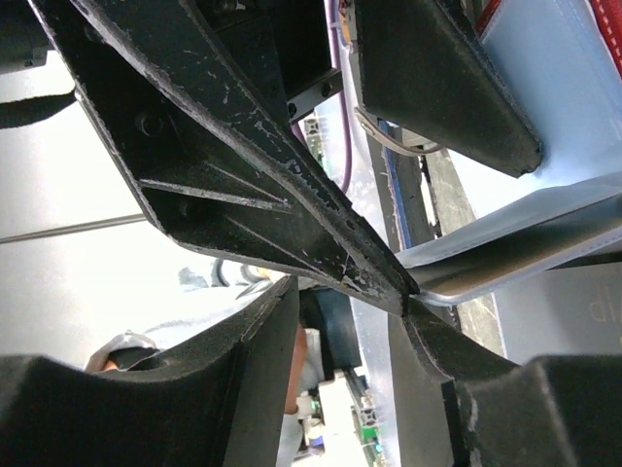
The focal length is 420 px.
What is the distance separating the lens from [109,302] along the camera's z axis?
8.778ft

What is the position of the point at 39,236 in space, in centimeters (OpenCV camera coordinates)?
(-163.0, 2.1, 272.7)

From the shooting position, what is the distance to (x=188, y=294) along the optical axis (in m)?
1.117

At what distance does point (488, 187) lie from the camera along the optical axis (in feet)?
0.581

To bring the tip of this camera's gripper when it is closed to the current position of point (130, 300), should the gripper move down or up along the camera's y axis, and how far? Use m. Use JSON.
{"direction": "down", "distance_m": 0.385}

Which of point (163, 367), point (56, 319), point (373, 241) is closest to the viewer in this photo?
point (163, 367)

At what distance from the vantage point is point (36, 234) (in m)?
2.725

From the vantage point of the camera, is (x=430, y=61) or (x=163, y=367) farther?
(x=430, y=61)

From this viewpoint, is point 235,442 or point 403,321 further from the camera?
point 403,321

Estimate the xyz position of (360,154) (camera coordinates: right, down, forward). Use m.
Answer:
(0.051, -0.081, 0.432)

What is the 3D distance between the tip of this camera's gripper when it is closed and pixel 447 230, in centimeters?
11.5

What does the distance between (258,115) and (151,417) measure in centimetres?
6.5

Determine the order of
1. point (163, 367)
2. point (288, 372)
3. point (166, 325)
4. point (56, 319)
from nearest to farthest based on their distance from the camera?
point (163, 367), point (288, 372), point (166, 325), point (56, 319)

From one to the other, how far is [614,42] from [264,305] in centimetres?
11.2

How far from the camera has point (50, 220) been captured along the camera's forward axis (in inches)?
108.17

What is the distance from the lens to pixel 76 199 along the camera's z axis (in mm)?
2764

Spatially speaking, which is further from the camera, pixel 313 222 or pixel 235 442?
pixel 313 222

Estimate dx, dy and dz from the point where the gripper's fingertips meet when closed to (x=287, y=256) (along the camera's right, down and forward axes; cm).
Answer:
(-1.7, -1.1, -2.7)

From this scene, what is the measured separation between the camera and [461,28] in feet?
0.412

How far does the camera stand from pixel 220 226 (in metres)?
0.134

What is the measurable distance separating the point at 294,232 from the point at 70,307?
9.698 ft

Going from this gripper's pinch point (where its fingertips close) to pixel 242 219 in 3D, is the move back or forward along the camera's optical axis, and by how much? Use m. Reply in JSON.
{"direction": "back", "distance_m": 0.018}

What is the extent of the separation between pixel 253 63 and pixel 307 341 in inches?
38.33

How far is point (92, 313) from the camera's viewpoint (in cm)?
266.4

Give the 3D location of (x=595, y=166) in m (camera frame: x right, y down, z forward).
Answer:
(0.080, -0.019, 0.110)

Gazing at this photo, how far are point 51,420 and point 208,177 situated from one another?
3.38 inches

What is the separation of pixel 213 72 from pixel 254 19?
5.1 cm
